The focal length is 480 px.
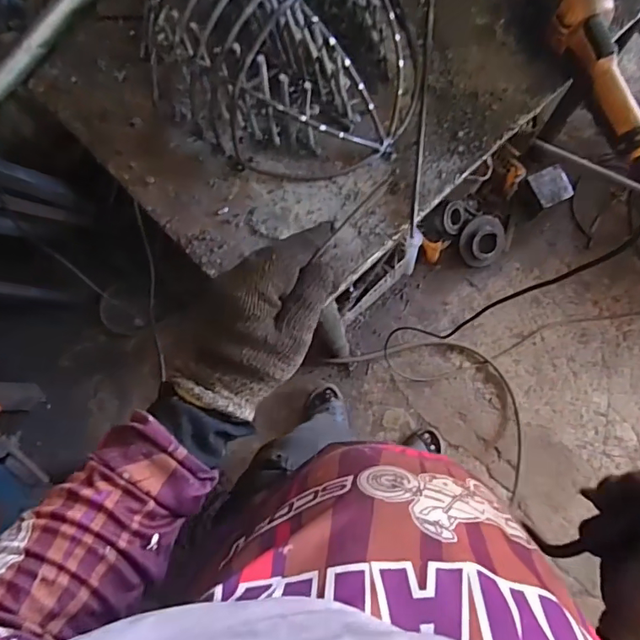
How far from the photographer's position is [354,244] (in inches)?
17.61

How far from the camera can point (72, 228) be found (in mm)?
1361

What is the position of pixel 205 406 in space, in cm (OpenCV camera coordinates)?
(-7.8, 6.1, 35.4)

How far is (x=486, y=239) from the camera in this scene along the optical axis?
1.261 metres

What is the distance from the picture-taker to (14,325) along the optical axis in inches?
50.50

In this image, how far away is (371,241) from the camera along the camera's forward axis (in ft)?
1.462

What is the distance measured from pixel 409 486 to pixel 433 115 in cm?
34.7

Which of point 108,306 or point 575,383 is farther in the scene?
point 108,306

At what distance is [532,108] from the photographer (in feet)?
1.490

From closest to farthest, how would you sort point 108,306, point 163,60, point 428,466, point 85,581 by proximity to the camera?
1. point 85,581
2. point 428,466
3. point 163,60
4. point 108,306

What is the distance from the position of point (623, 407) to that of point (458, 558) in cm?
124.1

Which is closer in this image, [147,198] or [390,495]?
[390,495]

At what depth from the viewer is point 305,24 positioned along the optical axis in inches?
15.41

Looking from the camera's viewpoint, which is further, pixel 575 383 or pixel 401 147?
pixel 575 383

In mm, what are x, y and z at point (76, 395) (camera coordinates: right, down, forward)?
(-657, 211, 1440)

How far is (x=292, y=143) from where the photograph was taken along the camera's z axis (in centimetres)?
46.9

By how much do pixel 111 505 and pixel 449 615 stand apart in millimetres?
215

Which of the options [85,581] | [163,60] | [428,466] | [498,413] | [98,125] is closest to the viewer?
[85,581]

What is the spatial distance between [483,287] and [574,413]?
43.1 centimetres

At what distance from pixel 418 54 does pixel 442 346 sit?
3.014ft

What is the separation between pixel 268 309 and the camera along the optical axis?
354 millimetres

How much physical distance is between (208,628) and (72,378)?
1371 millimetres

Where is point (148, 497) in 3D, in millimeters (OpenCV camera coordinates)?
(-109, 116, 332)
